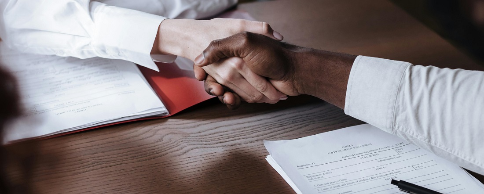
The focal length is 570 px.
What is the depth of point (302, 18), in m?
1.007
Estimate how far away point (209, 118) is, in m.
0.748
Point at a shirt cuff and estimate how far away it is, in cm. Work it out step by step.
Position in the image: (373, 90)
Opposite edges: (368, 122), (380, 59)
Apparent span = sqrt((380 - 368)^2 + (122 - 59)^2) = 64 px
Physical span: about 7.7 cm
Distance from the camera = focal length * physical span / apparent span = 570 * 7.7 / 64 = 68.6 cm
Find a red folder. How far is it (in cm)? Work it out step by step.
Position in the image: (170, 85)
Opposite edges: (14, 141), (254, 19)
Apparent span = sqrt((254 - 14)^2 + (141 - 19)^2) = 269 px
Physical span: about 38.5 cm
Distance from the camera = focal length * physical span / apparent span = 570 * 38.5 / 269 = 81.6 cm
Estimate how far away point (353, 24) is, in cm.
98.5
